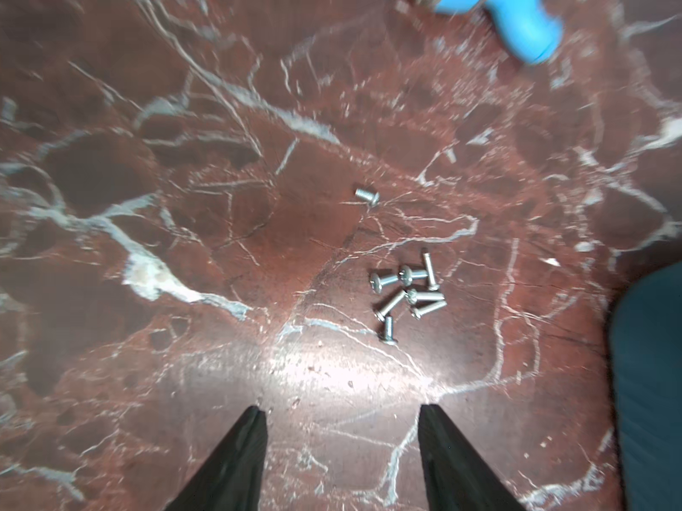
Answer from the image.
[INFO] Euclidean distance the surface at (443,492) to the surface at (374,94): 16.7 cm.
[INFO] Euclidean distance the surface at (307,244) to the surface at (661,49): 26.2 cm.
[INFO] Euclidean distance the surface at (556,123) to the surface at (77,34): 26.5 cm.
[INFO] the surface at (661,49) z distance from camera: 18.8 cm.
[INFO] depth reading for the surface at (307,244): 16.5 cm.
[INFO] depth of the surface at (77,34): 13.4 cm.
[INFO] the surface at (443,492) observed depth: 7.7 cm.
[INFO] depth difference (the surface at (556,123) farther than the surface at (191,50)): 3.9 cm.
